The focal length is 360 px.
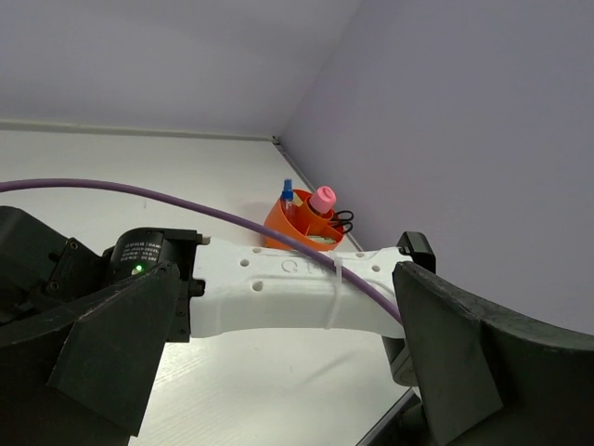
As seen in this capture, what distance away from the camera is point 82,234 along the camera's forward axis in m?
0.528

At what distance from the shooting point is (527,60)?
2.156ft

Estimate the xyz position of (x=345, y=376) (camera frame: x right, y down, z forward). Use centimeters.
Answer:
(7.8, 25.0, 60.9)

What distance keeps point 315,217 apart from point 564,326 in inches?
20.34

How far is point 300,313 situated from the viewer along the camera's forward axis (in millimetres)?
277

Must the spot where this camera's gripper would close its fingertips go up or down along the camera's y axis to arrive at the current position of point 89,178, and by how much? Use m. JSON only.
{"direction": "up", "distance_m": 0.099}

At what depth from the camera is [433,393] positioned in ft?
0.360

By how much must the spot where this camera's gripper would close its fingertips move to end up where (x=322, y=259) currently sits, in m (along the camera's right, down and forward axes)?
(0.024, 0.008, 0.134)

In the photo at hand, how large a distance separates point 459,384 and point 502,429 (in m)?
0.017

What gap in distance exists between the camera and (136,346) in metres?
0.113

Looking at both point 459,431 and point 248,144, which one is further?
point 248,144

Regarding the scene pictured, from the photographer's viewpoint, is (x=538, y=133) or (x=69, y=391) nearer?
(x=69, y=391)

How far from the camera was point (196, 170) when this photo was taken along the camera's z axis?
2.509ft

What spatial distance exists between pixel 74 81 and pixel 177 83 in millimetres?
192

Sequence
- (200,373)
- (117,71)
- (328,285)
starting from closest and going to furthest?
(328,285) < (200,373) < (117,71)

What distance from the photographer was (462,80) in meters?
0.737

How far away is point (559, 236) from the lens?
666 mm

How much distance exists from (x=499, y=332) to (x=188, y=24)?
2.483ft

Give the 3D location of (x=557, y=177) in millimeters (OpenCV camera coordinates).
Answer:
(468, -93, 652)

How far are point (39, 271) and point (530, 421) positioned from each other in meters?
0.270

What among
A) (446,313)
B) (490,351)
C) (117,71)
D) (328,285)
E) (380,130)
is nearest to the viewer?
(490,351)

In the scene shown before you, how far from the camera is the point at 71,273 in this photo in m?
0.256

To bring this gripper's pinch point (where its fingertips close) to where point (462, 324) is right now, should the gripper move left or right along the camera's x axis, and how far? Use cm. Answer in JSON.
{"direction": "right", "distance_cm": 4.6}

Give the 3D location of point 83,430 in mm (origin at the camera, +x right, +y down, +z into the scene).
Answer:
(-52, 49, 87)

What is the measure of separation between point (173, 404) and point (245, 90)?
70.3cm

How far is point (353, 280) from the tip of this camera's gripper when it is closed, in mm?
135

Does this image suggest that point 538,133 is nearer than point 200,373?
No
